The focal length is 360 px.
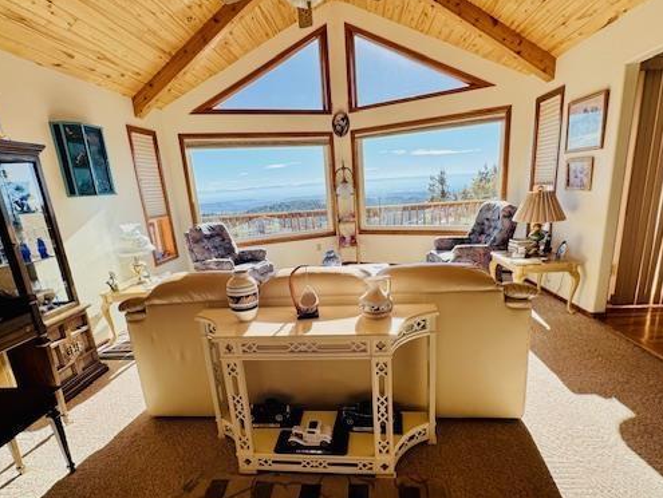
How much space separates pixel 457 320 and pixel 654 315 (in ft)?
9.17

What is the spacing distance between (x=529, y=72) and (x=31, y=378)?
533cm

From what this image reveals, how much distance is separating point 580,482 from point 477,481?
48cm

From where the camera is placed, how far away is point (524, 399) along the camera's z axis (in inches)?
78.1

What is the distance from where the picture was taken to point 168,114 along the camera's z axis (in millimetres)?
5068

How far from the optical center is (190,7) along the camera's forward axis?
11.4 ft

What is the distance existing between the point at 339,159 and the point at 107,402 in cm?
452

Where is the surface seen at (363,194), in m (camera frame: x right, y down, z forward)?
(0.53, -0.86, 5.92)

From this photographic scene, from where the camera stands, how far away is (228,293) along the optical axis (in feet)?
5.56

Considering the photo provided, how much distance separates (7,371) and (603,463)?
3.48 meters

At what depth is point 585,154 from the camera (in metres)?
3.47

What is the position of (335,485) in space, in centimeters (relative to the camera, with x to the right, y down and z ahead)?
(2, 114, 163)

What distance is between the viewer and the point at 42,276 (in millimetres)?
2662

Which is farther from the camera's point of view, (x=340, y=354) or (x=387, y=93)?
(x=387, y=93)

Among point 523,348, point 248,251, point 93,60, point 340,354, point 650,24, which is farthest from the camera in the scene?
point 248,251

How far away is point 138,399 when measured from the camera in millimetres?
2482

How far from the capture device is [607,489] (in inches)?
60.7

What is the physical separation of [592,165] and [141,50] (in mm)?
4463

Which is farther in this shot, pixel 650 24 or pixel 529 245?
pixel 529 245

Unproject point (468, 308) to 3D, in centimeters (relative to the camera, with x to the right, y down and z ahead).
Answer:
(72, 32, 185)

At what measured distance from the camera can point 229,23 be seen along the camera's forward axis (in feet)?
12.4

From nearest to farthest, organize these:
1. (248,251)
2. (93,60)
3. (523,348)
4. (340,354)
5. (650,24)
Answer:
(340,354)
(523,348)
(650,24)
(93,60)
(248,251)

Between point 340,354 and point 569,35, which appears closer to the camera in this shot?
point 340,354
